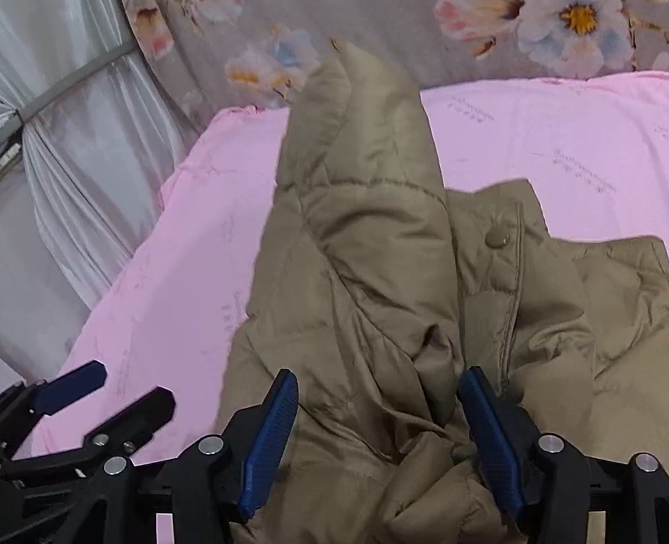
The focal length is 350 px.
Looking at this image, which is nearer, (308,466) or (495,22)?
(308,466)

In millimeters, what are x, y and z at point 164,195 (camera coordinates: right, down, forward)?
(-416, -186, 752)

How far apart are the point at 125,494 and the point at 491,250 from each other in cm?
17.1

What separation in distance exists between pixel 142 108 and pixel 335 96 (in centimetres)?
76.6

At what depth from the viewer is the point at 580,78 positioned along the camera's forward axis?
0.44m

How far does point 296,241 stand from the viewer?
0.548 ft

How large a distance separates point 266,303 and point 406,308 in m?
0.08

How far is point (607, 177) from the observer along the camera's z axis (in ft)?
0.97

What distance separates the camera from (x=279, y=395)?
9.6 cm

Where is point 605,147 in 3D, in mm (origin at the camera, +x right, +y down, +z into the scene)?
(344, -172, 325)

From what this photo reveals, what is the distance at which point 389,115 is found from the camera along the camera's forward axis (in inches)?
5.62

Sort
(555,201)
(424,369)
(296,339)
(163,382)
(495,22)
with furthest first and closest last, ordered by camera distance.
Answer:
1. (495,22)
2. (163,382)
3. (555,201)
4. (296,339)
5. (424,369)

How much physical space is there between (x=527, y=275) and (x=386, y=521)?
0.388 ft

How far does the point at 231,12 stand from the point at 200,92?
260 millimetres

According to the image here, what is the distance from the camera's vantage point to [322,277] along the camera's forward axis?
145 millimetres

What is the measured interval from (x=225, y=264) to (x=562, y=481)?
0.49 meters

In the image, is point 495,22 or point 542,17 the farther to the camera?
point 495,22

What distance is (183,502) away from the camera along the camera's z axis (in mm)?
52

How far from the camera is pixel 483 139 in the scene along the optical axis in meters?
0.43

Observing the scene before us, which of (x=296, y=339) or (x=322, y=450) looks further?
(x=296, y=339)

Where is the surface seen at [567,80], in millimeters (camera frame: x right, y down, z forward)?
(411, -366, 455)

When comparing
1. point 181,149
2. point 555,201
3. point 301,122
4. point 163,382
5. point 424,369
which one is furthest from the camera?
point 181,149

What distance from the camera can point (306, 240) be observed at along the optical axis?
16.0 centimetres
